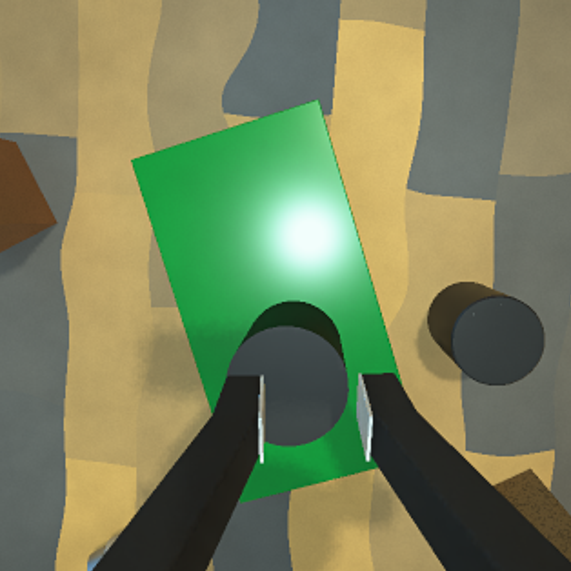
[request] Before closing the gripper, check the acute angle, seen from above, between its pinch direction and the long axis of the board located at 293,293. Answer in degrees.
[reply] 74°
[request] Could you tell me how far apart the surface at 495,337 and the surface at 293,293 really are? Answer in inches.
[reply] 3 inches
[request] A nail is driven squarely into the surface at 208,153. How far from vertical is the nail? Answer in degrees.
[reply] 0°
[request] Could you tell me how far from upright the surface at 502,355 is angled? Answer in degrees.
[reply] 90°
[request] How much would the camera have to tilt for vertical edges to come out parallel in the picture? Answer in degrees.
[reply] 81°
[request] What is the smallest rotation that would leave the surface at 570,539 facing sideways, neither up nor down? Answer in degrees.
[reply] 0°
